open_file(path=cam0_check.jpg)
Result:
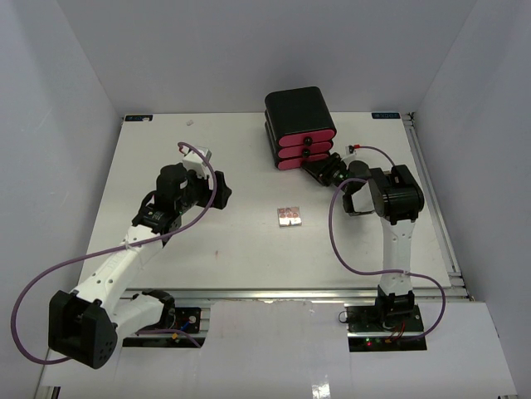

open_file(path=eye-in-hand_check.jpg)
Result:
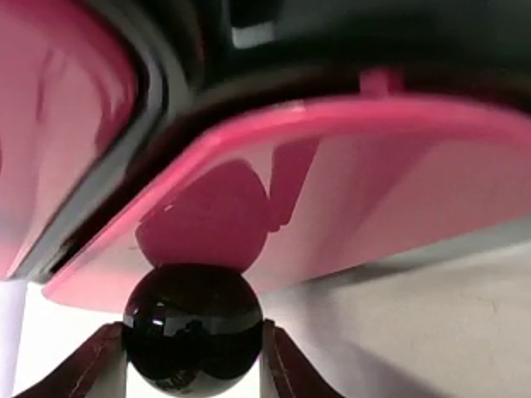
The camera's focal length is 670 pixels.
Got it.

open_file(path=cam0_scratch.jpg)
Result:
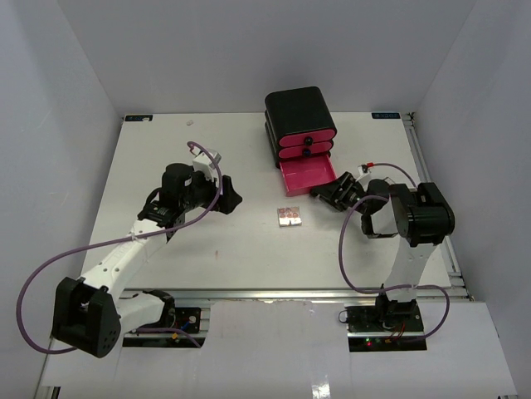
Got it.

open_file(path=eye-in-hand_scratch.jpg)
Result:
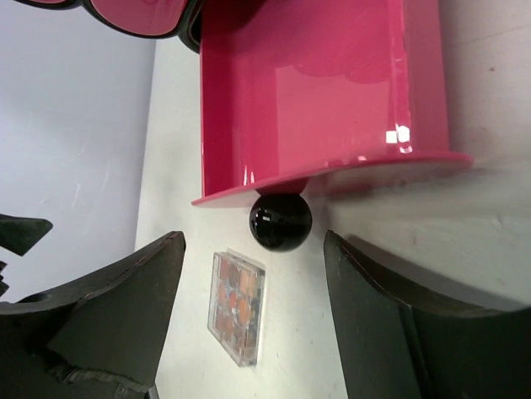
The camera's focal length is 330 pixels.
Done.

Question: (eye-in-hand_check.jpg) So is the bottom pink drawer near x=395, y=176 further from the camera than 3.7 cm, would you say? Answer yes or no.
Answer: yes

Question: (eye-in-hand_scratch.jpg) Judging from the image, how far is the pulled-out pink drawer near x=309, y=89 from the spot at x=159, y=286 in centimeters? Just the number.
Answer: 12

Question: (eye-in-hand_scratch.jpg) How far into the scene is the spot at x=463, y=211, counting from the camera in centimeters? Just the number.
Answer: 11

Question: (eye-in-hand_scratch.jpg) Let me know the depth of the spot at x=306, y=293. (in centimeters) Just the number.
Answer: 18

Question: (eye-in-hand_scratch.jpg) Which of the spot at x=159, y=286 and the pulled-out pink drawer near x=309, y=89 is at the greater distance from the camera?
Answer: pulled-out pink drawer near x=309, y=89

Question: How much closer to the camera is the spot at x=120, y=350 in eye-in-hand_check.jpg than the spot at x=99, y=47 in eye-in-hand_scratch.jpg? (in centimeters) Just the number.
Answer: 63

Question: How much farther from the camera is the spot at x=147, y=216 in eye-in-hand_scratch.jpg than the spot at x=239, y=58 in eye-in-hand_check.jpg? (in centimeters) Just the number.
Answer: 62

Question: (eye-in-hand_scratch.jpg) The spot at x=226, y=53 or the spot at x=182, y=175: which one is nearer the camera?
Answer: spot at x=226, y=53

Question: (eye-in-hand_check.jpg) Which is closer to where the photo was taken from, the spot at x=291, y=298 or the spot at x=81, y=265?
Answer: spot at x=81, y=265

